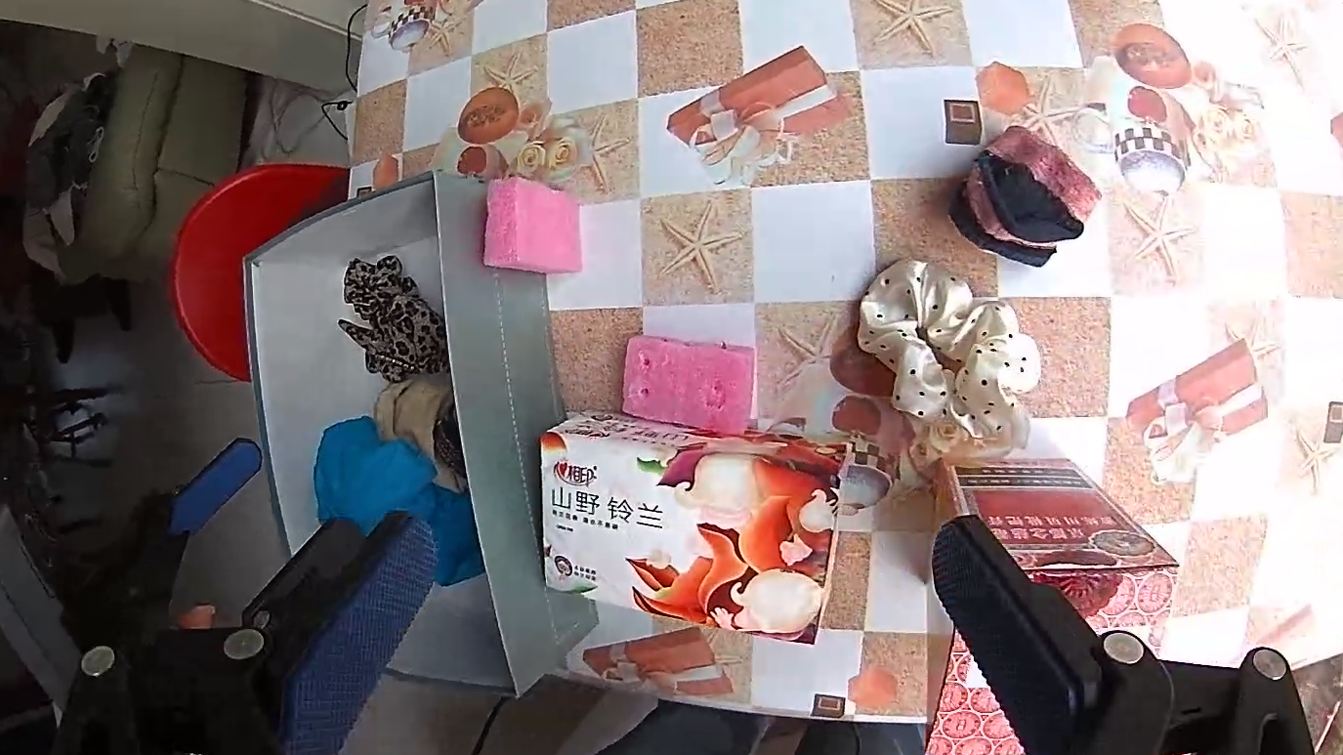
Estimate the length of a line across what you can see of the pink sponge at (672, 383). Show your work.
True span ≈ 7.2 cm
Opposite edges: (623, 378), (752, 392)
Apparent span = √((752 − 623)² + (392 − 378)²) = 130 px
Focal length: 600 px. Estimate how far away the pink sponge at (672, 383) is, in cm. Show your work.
Distance from the camera = focal length × true span / apparent span = 600 × 7.2 / 130 = 33.2 cm
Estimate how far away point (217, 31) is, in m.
0.757
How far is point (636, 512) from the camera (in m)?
0.286
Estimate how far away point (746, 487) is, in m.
0.267
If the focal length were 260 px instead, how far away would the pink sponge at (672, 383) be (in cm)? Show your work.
Distance from the camera = focal length × true span / apparent span = 260 × 7.2 / 130 = 14.4 cm
